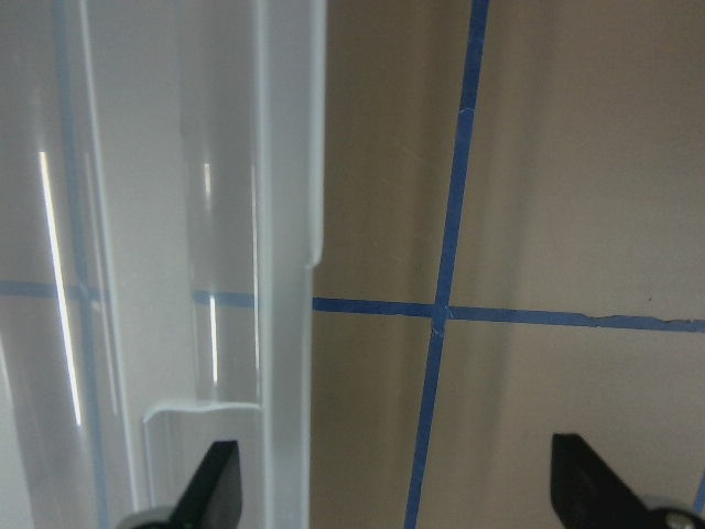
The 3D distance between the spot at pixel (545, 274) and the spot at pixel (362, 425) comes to 6.8 inches.
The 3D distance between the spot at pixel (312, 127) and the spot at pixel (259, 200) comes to 2.3 inches.
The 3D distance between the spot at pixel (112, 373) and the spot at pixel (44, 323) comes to 2.2 inches.
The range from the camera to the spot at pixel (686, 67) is 12.5 inches.
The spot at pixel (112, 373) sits 14.2 inches from the camera.
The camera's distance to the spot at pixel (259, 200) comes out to 13.0 inches.
